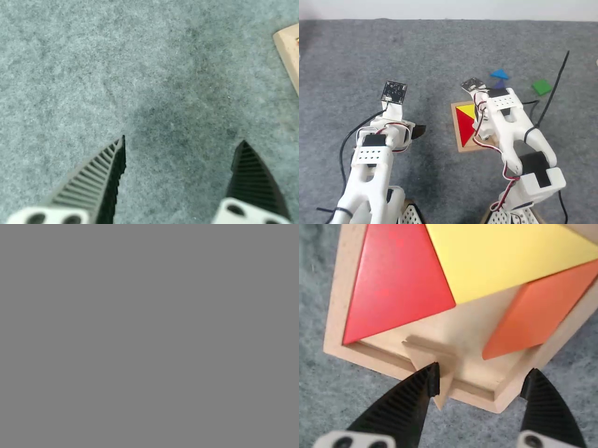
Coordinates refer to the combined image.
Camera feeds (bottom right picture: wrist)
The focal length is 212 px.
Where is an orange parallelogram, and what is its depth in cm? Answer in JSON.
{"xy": [537, 313], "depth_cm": 11.0}
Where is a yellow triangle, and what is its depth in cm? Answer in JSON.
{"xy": [505, 257], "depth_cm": 9.6}
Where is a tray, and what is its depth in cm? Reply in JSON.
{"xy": [340, 340], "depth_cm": 12.3}
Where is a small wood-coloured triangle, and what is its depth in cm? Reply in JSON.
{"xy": [432, 360], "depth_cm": 13.2}
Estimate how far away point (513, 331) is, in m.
0.116
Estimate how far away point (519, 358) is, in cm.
13.3
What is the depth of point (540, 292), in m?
0.104
